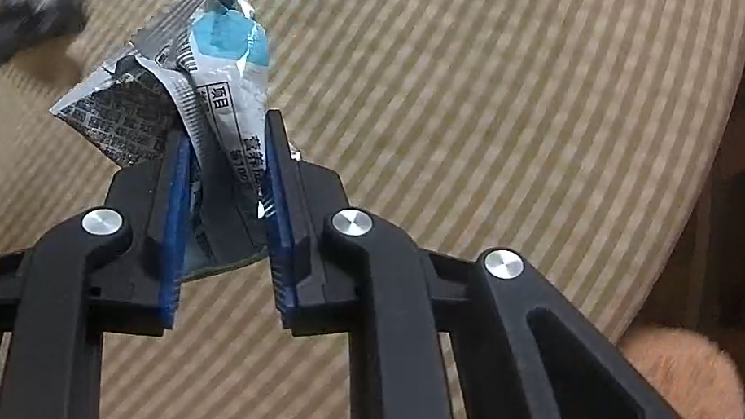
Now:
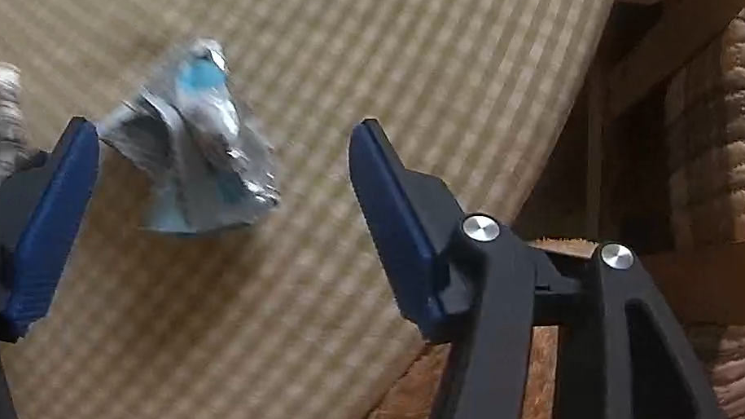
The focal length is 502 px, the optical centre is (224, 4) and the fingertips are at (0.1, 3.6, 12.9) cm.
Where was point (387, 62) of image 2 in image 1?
[508, 183]
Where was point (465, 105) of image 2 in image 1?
[585, 227]
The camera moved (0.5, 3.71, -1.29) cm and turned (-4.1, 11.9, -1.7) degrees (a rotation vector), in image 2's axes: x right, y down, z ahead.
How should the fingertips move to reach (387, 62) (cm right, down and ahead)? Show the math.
Same point in image 1: (508, 183)
Lens distortion: too large to triangulate
Estimated depth ~ 20.6 cm
Right of the camera ~ 7.0 cm
Down from the camera ~ 2.5 cm
From the fingertips = (right, down, depth) - fingertips = (7.0, 2.5, 20.6) - (0.1, 3.6, 12.9) = (6.9, -1.1, 7.7) cm
Between the fingers? no
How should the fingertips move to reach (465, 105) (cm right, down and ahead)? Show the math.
Same point in image 1: (585, 227)
Lens distortion: too large to triangulate
Estimated depth ~ 18.5 cm
Right of the camera ~ 9.8 cm
Down from the camera ~ 4.1 cm
From the fingertips = (right, down, depth) - fingertips = (9.8, 4.1, 18.5) - (0.1, 3.6, 12.9) = (9.7, 0.5, 5.6) cm
Between the fingers? no
